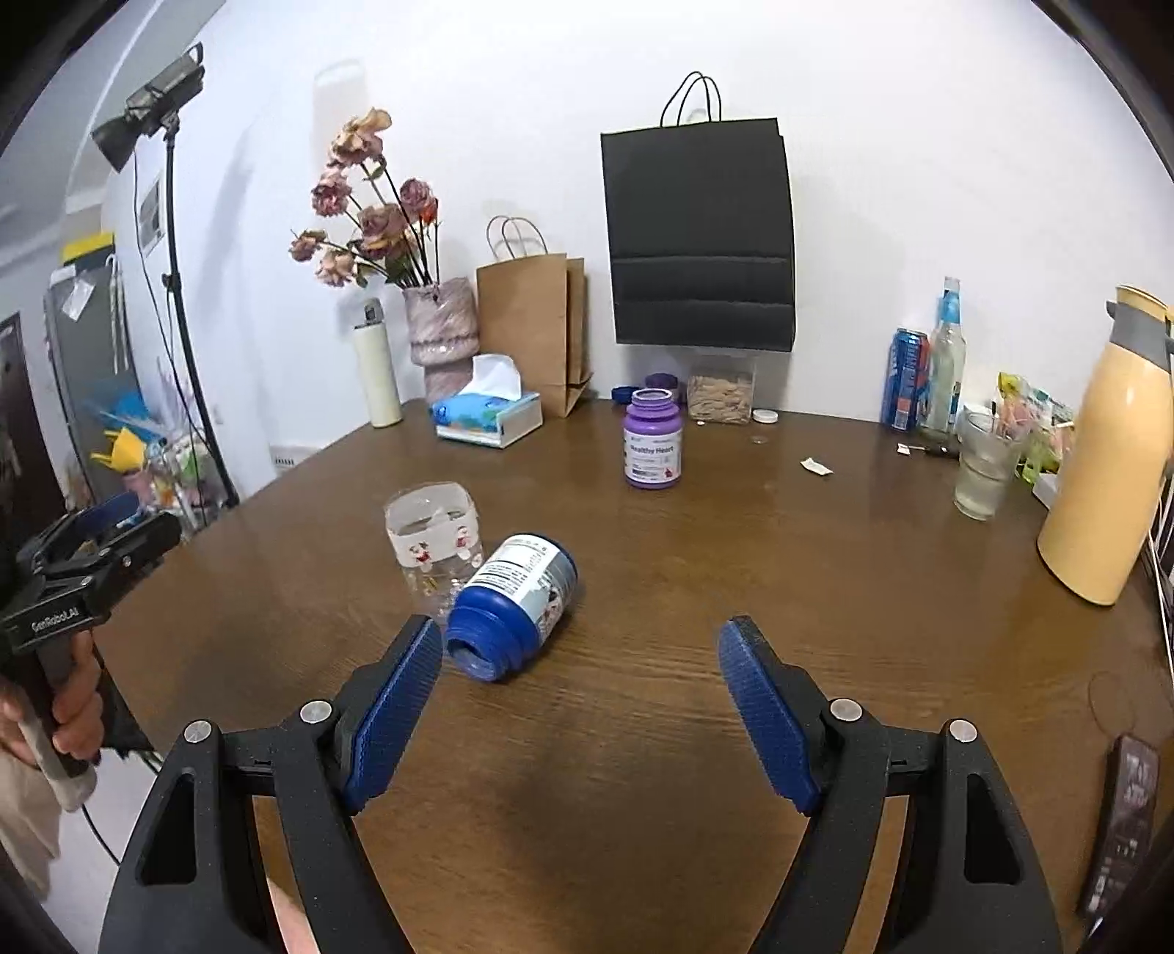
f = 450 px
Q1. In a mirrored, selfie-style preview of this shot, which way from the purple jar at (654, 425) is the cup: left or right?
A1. right

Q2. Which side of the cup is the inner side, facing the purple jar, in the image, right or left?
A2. right

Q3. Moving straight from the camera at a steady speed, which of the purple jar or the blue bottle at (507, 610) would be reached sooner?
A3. the blue bottle

